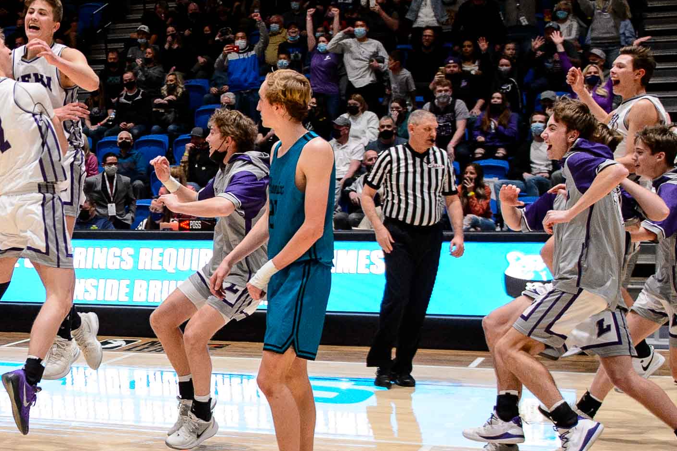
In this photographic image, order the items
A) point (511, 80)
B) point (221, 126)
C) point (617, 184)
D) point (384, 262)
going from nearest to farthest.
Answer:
point (617, 184) < point (221, 126) < point (384, 262) < point (511, 80)

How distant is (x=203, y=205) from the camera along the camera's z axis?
4400 millimetres

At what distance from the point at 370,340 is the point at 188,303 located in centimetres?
384

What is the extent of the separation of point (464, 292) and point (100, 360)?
3.72m

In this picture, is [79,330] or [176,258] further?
[176,258]

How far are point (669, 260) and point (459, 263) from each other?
343 centimetres

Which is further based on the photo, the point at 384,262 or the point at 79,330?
the point at 384,262

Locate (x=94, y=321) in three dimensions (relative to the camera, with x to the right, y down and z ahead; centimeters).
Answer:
(-161, 63, 581)

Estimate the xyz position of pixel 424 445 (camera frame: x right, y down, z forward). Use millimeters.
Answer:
(492, 1259, 5055)

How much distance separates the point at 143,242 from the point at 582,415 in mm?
5742

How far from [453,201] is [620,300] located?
7.79 feet

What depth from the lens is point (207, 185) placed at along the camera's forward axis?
203 inches

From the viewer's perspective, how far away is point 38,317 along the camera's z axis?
471cm

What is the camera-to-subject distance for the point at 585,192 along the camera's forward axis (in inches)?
168

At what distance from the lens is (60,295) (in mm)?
4845

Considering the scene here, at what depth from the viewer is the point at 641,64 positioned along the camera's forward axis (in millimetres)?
5106

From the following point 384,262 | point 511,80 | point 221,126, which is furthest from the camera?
point 511,80

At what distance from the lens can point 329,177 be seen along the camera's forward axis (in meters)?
3.68

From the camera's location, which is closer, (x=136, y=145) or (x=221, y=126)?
(x=221, y=126)

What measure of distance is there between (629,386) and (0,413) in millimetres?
4121

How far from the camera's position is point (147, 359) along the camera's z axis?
7986 mm

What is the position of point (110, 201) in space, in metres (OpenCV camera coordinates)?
(-2.91, -0.30, 11.27)

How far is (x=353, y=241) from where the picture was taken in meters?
8.62
